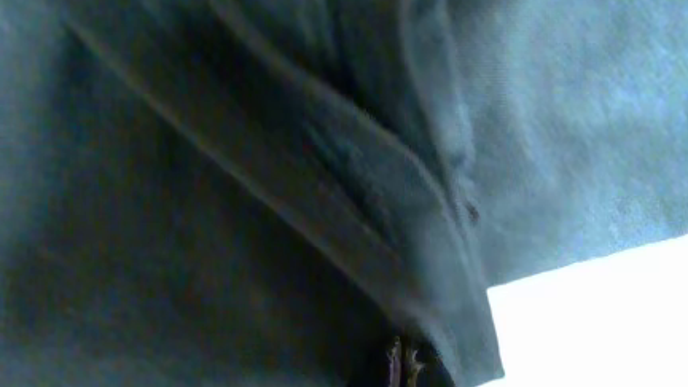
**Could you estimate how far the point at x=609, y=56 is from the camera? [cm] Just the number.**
10.3

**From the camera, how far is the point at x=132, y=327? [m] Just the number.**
0.122

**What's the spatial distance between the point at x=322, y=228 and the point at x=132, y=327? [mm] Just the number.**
49

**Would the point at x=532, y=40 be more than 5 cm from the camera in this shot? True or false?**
true

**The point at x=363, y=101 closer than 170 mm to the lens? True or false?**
true

